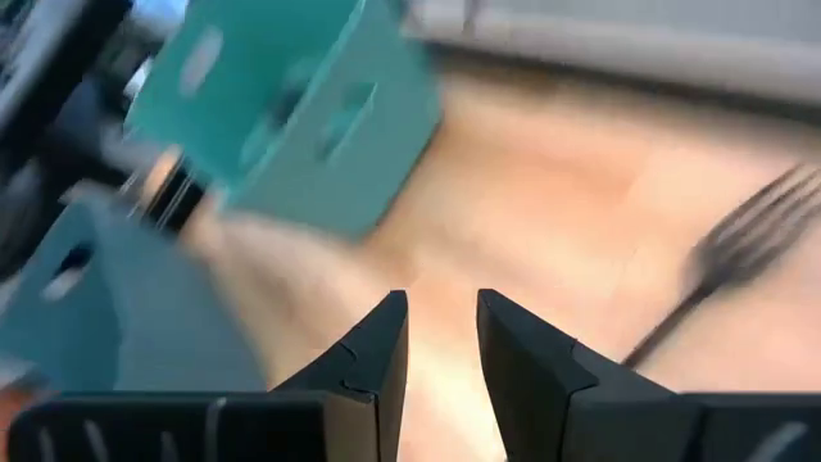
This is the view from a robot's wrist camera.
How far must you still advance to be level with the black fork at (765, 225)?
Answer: 0.084 meters
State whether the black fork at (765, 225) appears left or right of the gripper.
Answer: Right
